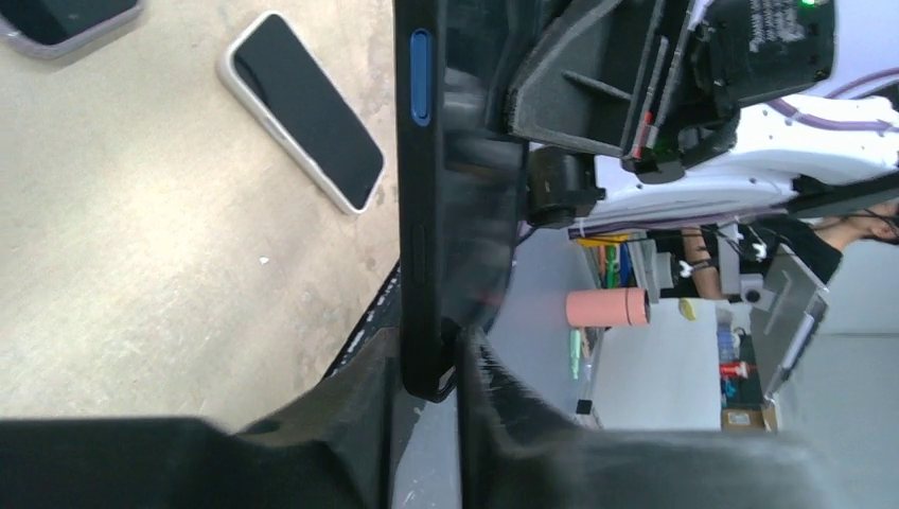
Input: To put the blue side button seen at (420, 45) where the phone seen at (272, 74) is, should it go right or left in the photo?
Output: left
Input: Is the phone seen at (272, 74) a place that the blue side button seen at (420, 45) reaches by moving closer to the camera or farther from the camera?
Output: farther
